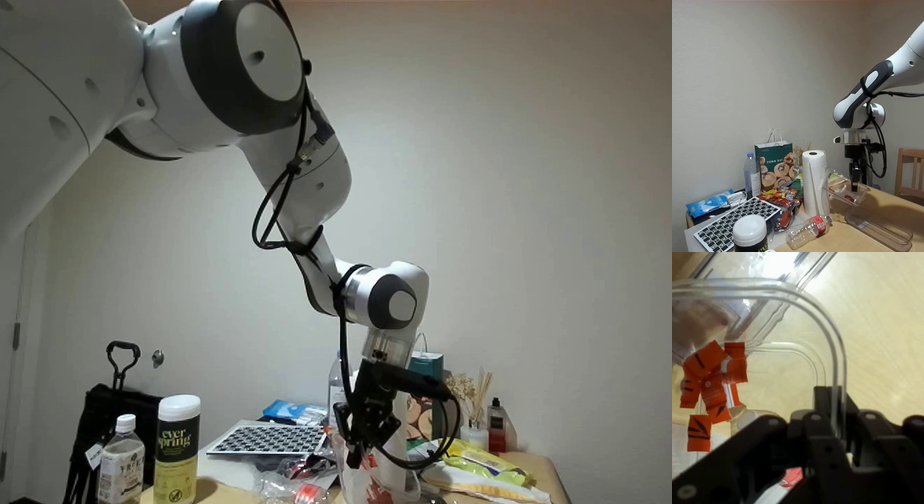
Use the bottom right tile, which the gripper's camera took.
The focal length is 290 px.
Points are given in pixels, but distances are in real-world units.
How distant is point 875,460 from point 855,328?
274 mm

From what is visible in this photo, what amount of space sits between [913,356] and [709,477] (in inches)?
14.90

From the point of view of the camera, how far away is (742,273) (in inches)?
11.38

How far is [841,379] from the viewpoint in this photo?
150 mm

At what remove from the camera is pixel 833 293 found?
1.102 feet

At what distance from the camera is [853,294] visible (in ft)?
1.132

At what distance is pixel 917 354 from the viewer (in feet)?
1.350

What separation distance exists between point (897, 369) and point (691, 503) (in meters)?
0.374

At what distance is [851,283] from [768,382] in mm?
149

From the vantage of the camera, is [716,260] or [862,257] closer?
[716,260]

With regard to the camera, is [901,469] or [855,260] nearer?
[901,469]

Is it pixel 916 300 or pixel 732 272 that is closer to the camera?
pixel 732 272

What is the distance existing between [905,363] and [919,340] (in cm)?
3.5

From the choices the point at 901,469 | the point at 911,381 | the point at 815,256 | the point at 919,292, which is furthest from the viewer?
the point at 911,381

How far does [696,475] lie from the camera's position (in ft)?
0.286

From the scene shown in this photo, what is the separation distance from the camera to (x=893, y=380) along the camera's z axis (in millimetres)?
415

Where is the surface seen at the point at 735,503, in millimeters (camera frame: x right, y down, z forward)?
(-18, 35, 80)

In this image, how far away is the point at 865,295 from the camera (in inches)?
13.80

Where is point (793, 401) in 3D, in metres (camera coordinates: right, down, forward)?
(-0.006, 0.029, 0.362)

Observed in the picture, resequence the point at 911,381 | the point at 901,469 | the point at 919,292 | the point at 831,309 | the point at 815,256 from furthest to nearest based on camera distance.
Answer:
the point at 911,381
the point at 919,292
the point at 831,309
the point at 815,256
the point at 901,469

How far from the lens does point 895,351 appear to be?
39.7 centimetres

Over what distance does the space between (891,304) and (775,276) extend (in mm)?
154

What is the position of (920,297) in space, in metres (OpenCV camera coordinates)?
(0.154, -0.102, 0.379)
